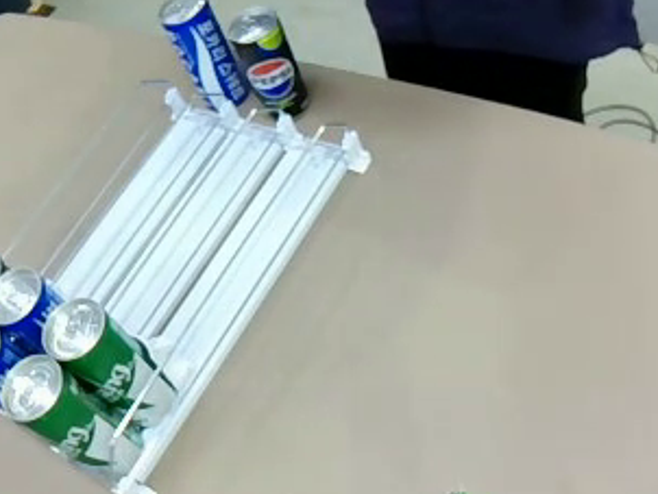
In reality, the green can at pixel (107, 357) is 1.9 inches wide.
The blue Pocari Sweat can at pixel (20, 301) lies at roughly 23.5 inches from the camera.
The depth of the green can at pixel (107, 357) is 22.5 inches.
